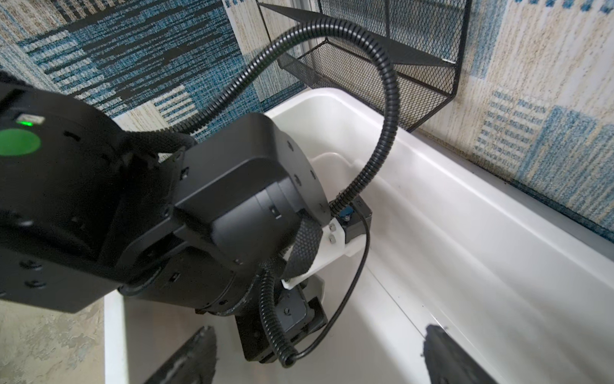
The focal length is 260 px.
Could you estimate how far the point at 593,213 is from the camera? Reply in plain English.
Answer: Close to 29.1 cm.
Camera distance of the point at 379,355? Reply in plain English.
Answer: Estimated at 25.6 cm.
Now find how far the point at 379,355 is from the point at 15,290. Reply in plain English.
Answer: Estimated: 26.8 cm.
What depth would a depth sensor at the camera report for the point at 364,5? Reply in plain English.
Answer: Around 43.0 cm.
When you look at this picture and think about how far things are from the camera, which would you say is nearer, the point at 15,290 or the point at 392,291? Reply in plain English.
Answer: I'd say the point at 15,290.
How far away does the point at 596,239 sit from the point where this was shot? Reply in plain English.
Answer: Approximately 28.8 cm.
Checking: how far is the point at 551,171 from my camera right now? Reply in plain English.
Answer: It's 31.1 cm away.
